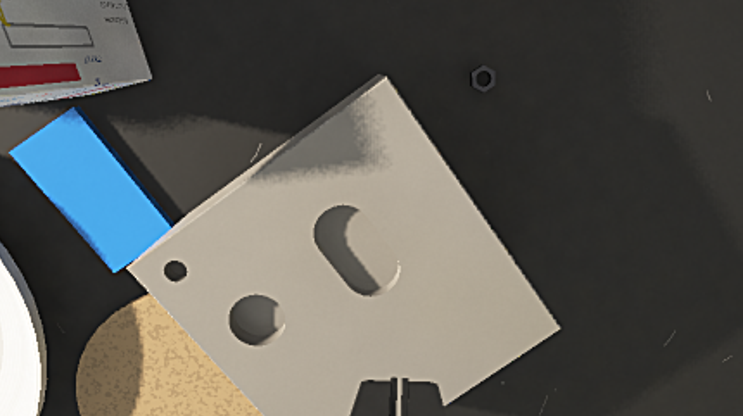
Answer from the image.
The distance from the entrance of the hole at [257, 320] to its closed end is 8 millimetres.
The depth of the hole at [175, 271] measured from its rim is 6 millimetres.
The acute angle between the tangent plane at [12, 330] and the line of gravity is 70°.
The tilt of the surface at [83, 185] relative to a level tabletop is 0°.
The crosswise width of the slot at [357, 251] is 19 millimetres.
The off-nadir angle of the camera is 14°.
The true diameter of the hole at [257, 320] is 18 millimetres.
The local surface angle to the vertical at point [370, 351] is 90°.
